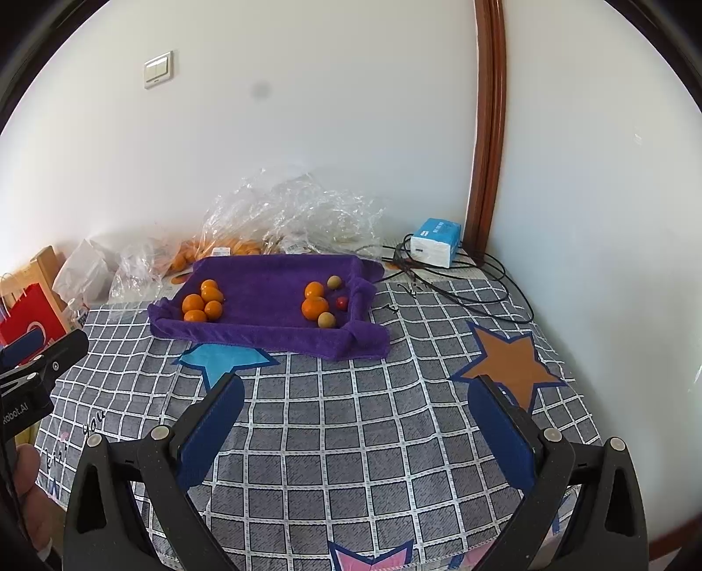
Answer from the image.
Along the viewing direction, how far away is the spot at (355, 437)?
approx. 27.1 centimeters

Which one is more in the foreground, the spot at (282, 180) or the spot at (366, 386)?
the spot at (366, 386)

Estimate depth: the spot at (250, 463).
approx. 23.5 centimeters

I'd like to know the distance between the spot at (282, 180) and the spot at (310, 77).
approx. 25.9 centimeters

